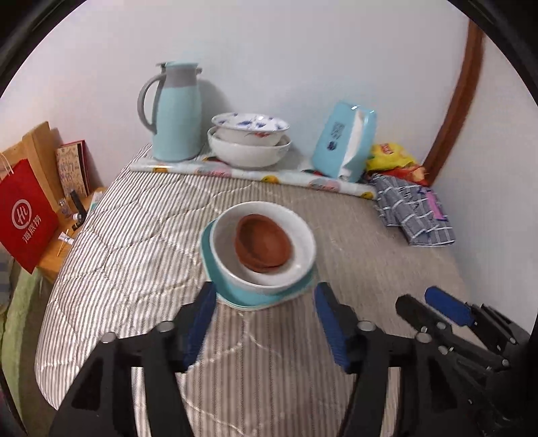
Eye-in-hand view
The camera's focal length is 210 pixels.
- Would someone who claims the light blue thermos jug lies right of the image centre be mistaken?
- Yes.
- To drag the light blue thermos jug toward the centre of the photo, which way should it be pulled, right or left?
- Right.
